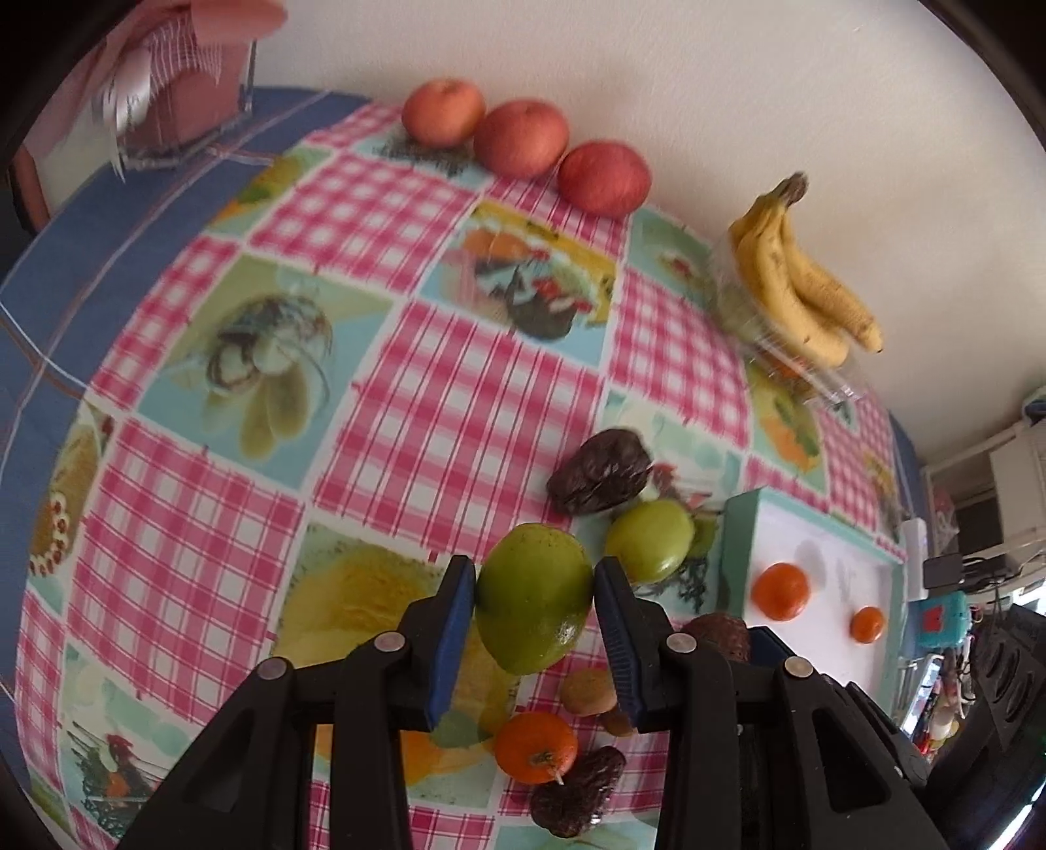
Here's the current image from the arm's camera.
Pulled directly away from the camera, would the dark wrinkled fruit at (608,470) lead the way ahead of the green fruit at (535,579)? yes
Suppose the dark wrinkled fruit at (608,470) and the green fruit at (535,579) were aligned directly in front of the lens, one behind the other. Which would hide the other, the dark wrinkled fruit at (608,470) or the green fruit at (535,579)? the green fruit
